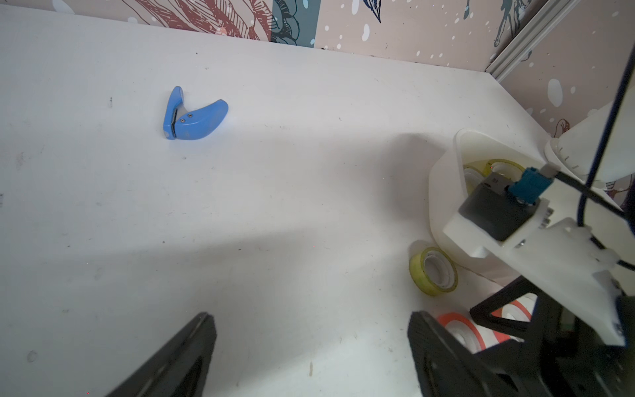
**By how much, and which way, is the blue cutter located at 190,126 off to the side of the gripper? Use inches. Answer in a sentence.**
Centering the tool tip on the blue cutter located at 190,126 calls for a sideways translation of 4.7 inches left.

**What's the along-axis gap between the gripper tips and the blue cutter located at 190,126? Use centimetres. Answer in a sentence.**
Looking down the gripper's axis, the fingertips are behind the blue cutter located at 190,126 by 16.1 centimetres.

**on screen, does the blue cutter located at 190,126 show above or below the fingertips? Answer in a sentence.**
In the photo, the blue cutter located at 190,126 is above the fingertips.

